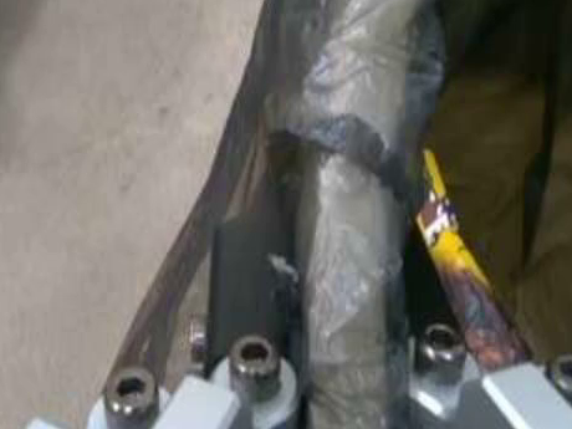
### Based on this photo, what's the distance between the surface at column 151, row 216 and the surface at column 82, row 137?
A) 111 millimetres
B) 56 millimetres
A

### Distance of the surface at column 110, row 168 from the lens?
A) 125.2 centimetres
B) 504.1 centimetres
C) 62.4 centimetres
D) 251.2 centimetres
C

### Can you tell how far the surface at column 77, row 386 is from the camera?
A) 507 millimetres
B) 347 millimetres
A

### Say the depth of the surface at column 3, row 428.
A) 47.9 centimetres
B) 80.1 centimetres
A

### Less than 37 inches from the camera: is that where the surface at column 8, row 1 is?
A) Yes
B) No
A

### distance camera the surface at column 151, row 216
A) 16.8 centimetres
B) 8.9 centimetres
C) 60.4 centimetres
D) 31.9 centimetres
C

